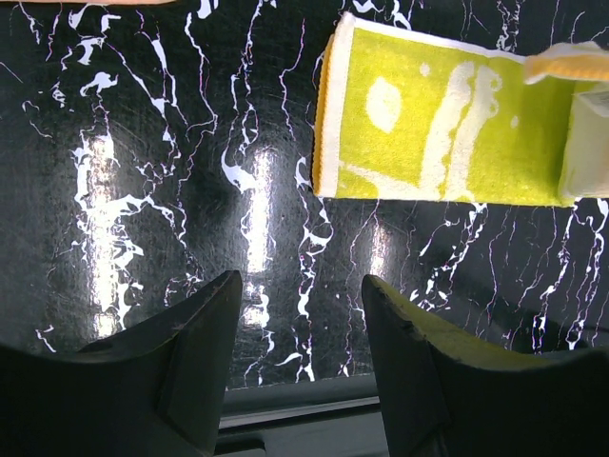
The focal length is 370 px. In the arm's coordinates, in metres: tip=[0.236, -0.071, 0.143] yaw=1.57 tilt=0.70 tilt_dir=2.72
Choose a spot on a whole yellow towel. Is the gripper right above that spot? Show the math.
Whole yellow towel: at (428, 118)
Going straight down, the gripper lands at: (242, 216)
Offset right in the picture ≈ 0.146 m
Offset up in the picture ≈ 0.074 m
Picture right, in the arm's axes = (cos(yaw), sin(yaw)) = (cos(1.57), sin(1.57)) = (0.001, 1.000)
Picture up, in the arm's axes = (-sin(yaw), cos(yaw)) = (-1.000, 0.001)
Move = offset right × picture right + offset up × picture up = 0.146 × (0.001, 1.000) + 0.074 × (-1.000, 0.001) = (-0.074, 0.146) m
Target = tip + move = (0.236, -0.071) + (-0.074, 0.146) = (0.162, 0.075) m
Length of the move = √((-0.074)² + 0.146²) = 0.164 m
Lined up (within 0.02 m)? 0.164 ≥ 0.02, so no
